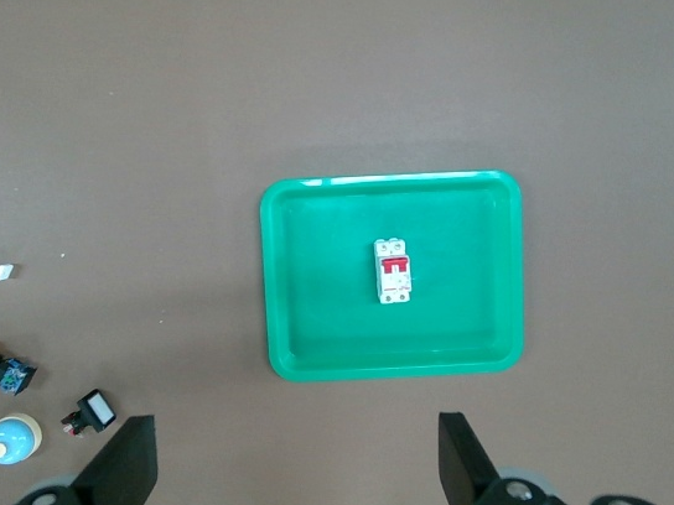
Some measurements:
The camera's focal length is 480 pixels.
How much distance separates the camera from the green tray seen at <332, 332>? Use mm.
649 millimeters
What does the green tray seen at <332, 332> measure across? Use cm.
33.0 centimeters
